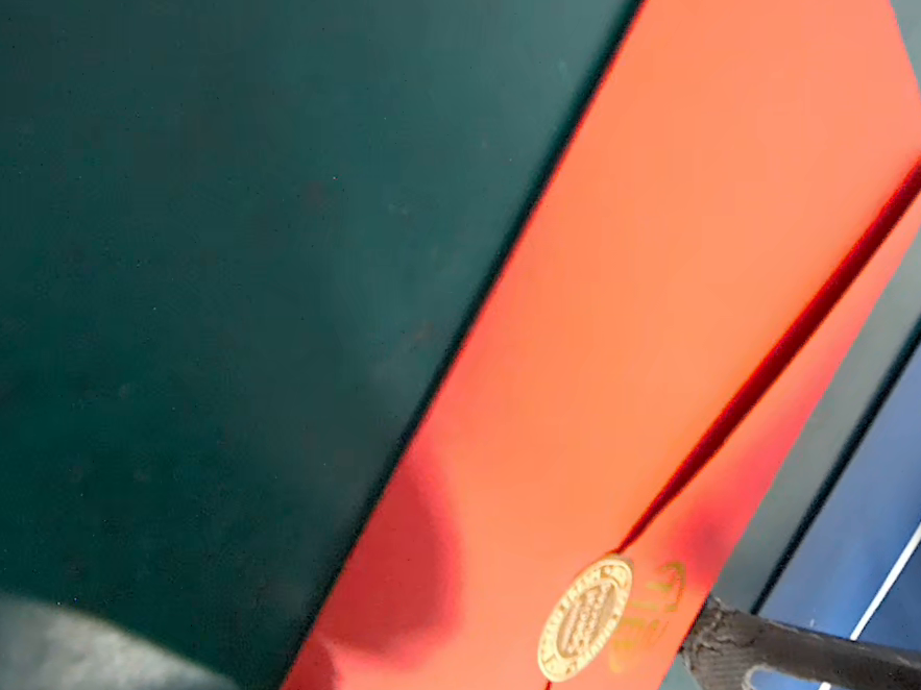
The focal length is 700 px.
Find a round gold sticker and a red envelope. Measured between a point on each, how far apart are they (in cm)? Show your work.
Round gold sticker: pixel (583, 619), depth ≈ 12.8 cm
Red envelope: pixel (743, 189), depth ≈ 11.2 cm
Gap across the image ≈ 7.3 cm
Depth gap = 12.8 − 11.2 = 1.6 cm
Total distance = √(gap across the image² + depth gap²) = √(7.3² + 1.6²) = 7.5 cm
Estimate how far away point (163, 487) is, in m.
0.071
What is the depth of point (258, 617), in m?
0.084
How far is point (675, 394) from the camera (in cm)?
12.0
